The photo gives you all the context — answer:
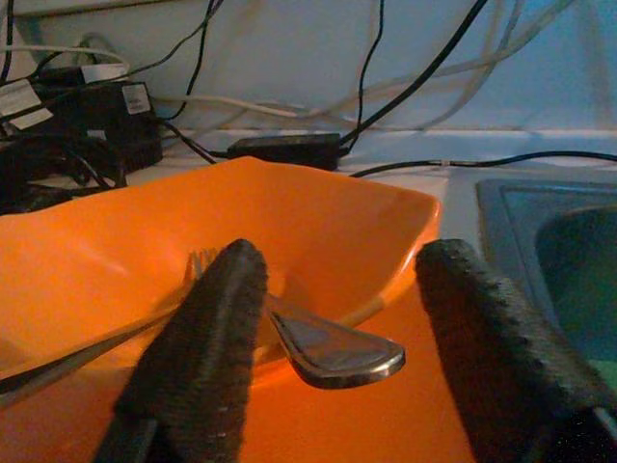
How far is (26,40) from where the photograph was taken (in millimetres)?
571

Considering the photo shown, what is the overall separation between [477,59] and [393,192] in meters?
0.267

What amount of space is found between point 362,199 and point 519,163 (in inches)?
11.06

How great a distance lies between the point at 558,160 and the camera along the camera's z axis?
40.6 centimetres

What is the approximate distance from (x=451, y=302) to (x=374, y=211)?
13.5 cm

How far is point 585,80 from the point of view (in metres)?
0.374

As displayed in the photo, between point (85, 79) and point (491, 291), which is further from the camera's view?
point (85, 79)

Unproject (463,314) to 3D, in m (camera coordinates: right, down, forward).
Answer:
(0.030, 0.017, 0.076)

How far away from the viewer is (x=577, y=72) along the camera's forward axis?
373 mm

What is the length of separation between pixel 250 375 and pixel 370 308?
0.068 meters

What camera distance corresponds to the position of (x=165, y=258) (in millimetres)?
253

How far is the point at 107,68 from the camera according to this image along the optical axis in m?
0.470

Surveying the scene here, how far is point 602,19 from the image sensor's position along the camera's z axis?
1.135 feet

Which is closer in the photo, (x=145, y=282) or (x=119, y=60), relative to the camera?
(x=145, y=282)

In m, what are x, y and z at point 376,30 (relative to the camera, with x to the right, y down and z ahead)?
(0.066, -0.208, 0.402)

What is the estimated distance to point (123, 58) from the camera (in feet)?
1.752

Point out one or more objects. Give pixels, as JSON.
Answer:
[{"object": "metal spoon handle", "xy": [334, 352]}]

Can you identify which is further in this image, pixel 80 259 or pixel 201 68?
pixel 201 68
